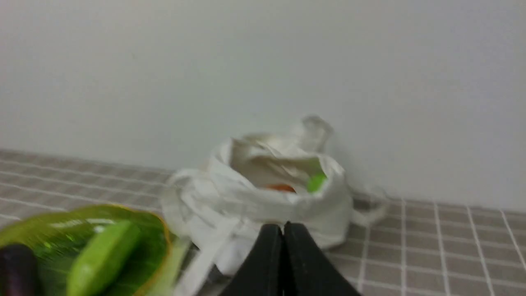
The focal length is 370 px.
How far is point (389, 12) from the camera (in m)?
0.480
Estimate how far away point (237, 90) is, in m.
0.586
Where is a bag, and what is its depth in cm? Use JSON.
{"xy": [220, 204], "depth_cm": 44.8}
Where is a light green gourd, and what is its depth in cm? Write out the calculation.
Position in the image: (99, 262)
Endpoints: (84, 247), (119, 273)
Apparent size = sqrt((119 - 84)**2 + (273 - 247)**2) = 44 px
Actual size ~ 4.8 cm
Distance = focal length * actual size / apparent size = 370 * 4.8 / 44 = 40.4 cm
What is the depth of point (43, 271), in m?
0.411
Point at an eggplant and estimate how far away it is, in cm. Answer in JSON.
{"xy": [19, 270], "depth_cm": 37.2}
